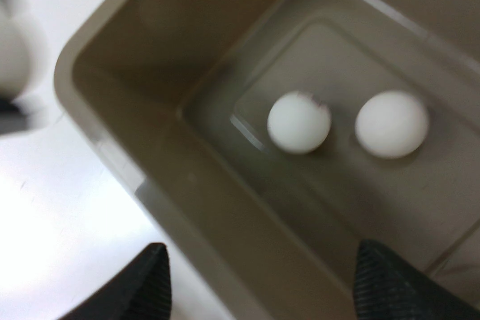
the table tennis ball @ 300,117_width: 39 mm.
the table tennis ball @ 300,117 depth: 253 mm.
